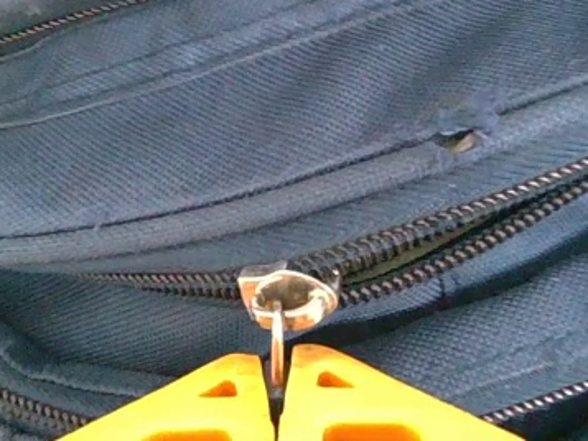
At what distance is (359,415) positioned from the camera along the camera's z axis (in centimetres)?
7.5

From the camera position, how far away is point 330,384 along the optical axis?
3.34 inches

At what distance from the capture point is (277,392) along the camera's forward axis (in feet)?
0.276

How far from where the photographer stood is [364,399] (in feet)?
0.257
